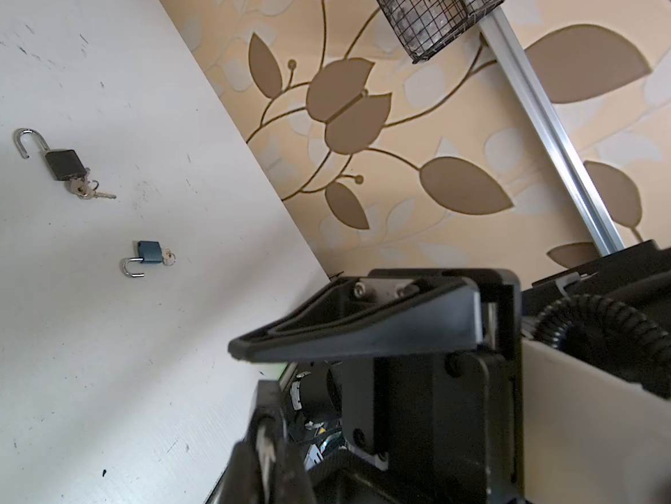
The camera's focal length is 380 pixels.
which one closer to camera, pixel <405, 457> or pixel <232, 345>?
Pixel <232, 345>

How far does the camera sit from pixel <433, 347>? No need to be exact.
13 cm

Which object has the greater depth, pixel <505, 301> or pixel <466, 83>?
Pixel <466, 83>

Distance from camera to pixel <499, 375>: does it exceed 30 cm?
No

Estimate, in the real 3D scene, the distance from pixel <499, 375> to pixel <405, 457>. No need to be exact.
5 cm

